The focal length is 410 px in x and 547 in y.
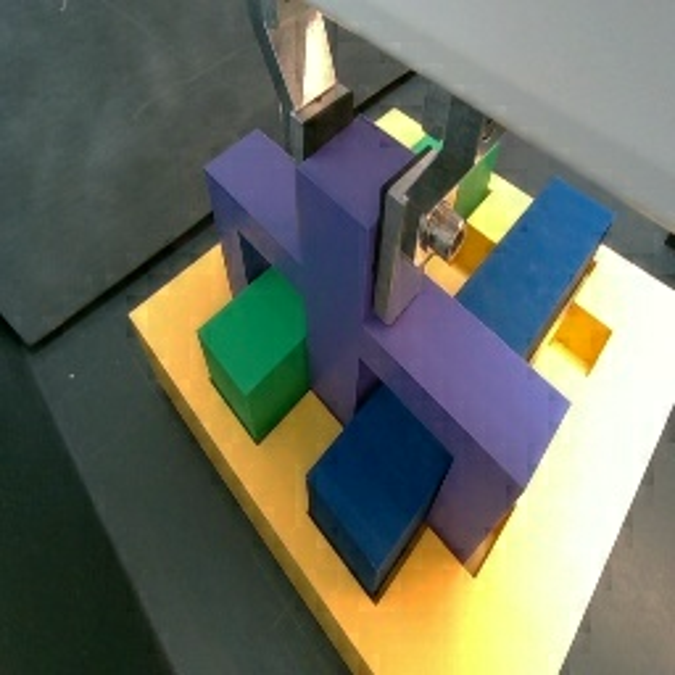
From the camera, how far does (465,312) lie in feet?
0.479

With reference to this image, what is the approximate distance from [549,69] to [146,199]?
311 millimetres

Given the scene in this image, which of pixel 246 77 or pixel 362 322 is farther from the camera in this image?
pixel 246 77

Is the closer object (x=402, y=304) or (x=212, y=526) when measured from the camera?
(x=402, y=304)

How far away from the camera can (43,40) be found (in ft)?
0.910

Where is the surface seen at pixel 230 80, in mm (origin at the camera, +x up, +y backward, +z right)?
(164, -345, -83)

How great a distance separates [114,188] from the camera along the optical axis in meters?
0.301

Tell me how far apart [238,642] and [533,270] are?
0.200 m

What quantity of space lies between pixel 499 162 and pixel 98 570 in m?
0.389

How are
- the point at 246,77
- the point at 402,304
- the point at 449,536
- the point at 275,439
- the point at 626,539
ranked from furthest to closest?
the point at 246,77, the point at 626,539, the point at 275,439, the point at 449,536, the point at 402,304

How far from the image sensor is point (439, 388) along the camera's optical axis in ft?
0.434

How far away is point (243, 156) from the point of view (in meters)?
0.184

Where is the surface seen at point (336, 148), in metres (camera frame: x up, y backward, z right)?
(0.046, -0.133, 0.002)

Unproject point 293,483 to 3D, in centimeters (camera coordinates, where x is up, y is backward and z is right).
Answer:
(-4.8, -18.3, -1.6)

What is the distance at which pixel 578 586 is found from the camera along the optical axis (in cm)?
16.1

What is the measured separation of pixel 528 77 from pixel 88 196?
31.1 centimetres

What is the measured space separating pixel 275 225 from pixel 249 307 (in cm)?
3.8

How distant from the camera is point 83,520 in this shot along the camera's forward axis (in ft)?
0.692

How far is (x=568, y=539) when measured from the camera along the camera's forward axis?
0.558 ft

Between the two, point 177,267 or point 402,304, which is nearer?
point 402,304

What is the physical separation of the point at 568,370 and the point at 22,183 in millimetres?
344

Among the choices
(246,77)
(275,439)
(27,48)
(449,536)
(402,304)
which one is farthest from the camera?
(246,77)

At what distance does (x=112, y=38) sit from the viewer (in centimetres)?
29.8
